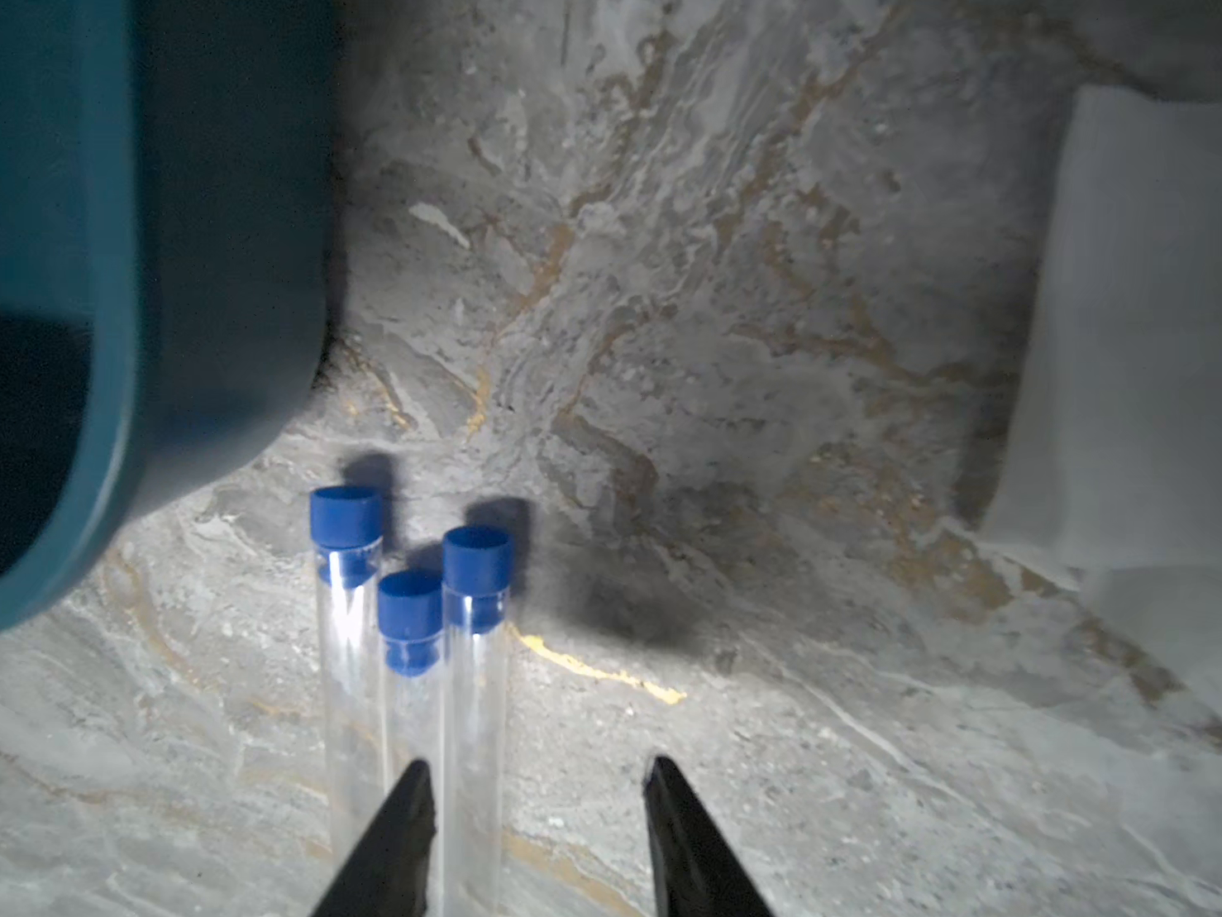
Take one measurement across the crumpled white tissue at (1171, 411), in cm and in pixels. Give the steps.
True size: about 10.0 cm
Edges: (1171, 102), (1171, 671)
Size in the image = 671 - 102 = 569 px
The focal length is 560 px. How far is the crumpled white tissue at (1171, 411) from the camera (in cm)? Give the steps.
Depth = focal length * true size / size in the image = 560 * 10.0 / 569 = 9.8 cm
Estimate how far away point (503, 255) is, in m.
0.117
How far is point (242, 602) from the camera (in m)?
0.145
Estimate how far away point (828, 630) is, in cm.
12.3
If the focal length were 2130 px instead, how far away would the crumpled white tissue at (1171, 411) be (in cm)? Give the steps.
Depth = focal length * true size / size in the image = 2130 * 10.0 / 569 = 37.4 cm
